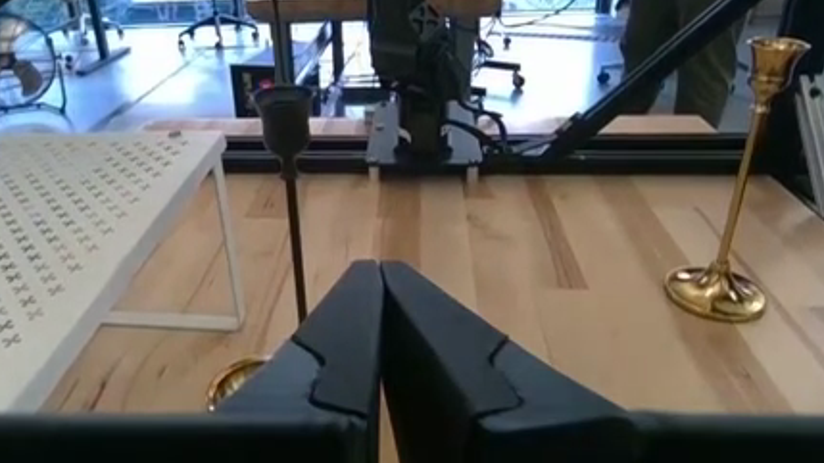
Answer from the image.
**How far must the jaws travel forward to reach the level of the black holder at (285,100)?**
I'd say 11.4 inches.

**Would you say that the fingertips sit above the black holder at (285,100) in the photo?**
No.

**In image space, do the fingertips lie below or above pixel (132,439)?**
The fingertips appear above pixel (132,439) in the image.

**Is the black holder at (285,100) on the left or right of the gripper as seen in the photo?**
Left.

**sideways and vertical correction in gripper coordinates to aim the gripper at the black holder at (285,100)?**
Shift 1.4 inches to the left and 1.1 inches down.

